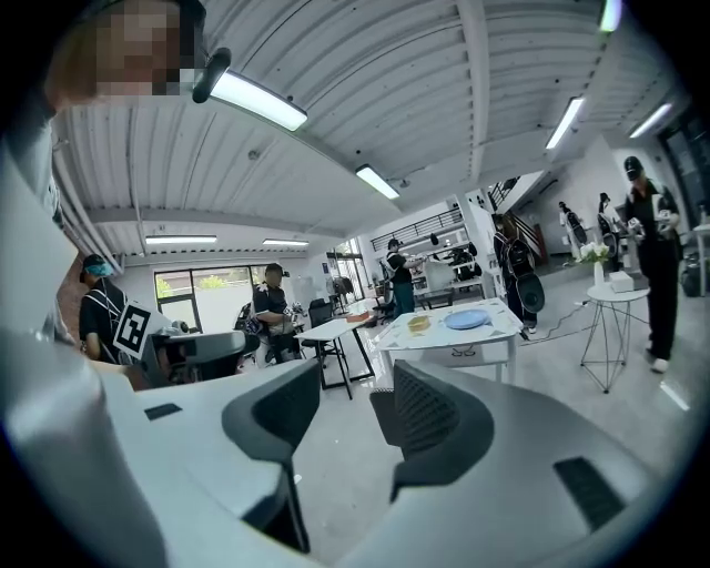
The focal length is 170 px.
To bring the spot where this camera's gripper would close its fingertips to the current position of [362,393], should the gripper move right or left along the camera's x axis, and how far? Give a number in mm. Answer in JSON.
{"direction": "right", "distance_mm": 82}

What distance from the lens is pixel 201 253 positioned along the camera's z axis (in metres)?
3.302

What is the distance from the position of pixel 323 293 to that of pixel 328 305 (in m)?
2.036

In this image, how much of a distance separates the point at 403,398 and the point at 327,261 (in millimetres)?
5122

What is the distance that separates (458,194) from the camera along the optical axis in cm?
330.9

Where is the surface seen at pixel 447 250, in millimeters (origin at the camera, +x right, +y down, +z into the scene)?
(2022, -619, 3357)

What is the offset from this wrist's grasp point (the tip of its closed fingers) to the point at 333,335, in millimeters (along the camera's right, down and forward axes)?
(-200, 490, 1421)

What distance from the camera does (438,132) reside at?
1.762 meters

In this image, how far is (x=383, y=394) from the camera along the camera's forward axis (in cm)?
44.6

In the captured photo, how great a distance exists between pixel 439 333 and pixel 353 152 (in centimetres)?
241.3

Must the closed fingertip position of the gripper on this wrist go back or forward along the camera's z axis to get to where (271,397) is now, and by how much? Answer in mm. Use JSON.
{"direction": "back", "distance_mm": 48}

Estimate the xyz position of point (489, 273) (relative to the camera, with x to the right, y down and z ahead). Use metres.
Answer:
(2.730, -0.100, 2.852)

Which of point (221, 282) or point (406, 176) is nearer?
point (406, 176)

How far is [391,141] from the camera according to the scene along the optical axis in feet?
6.212

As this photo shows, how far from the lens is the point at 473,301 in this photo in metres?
3.329

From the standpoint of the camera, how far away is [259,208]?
264.4cm

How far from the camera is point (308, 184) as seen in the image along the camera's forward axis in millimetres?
2480

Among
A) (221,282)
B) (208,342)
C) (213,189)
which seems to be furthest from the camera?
(221,282)

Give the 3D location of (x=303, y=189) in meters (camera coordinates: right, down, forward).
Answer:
(-0.871, -1.503, 2.549)

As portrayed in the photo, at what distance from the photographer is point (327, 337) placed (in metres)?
1.491

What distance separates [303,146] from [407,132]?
137.4 cm

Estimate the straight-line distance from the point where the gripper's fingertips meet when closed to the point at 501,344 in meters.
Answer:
1.174

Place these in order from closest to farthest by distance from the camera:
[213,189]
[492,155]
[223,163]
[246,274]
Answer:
1. [223,163]
2. [213,189]
3. [492,155]
4. [246,274]

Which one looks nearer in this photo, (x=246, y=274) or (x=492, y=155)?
(x=492, y=155)

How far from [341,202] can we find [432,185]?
6.982ft

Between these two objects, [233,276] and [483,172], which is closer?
[483,172]

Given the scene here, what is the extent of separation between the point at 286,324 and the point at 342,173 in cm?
235.3
